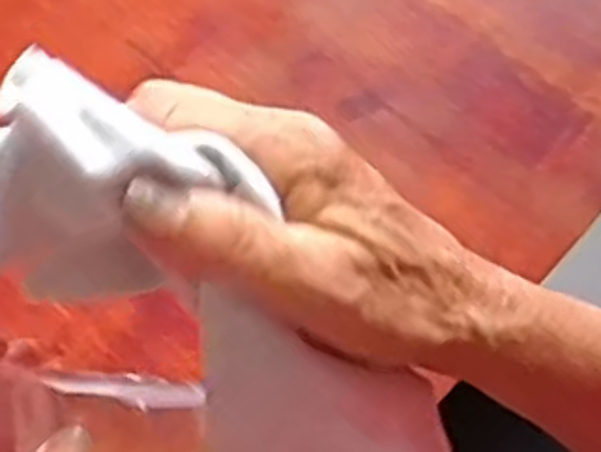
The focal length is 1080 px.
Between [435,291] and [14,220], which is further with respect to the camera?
[435,291]

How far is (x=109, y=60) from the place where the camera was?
0.469 meters

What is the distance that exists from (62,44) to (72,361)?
0.458 ft

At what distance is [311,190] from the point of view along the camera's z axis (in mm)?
286

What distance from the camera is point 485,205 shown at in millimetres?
455

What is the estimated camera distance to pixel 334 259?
279 mm

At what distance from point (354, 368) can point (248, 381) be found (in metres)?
0.030

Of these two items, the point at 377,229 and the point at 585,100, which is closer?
the point at 377,229

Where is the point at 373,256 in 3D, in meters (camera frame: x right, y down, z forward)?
(0.019, 0.008, 0.285)

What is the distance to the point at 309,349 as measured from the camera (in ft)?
0.971

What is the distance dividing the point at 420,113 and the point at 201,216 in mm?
217

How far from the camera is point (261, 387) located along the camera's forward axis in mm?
302

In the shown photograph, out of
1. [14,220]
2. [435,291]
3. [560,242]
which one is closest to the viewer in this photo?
[14,220]

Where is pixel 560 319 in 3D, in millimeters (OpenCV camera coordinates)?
(78, 28, 321)

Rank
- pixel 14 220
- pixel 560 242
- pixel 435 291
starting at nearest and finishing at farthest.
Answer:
1. pixel 14 220
2. pixel 435 291
3. pixel 560 242

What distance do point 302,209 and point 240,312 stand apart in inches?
1.27

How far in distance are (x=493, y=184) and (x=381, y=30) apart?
8.3cm

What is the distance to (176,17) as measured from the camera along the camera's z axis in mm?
474

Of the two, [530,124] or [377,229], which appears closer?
[377,229]

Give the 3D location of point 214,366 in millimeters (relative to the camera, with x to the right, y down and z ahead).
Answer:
(-24, 39, 298)

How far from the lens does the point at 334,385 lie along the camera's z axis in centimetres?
30.3

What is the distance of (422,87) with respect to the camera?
46.5cm

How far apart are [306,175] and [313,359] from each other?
52 millimetres
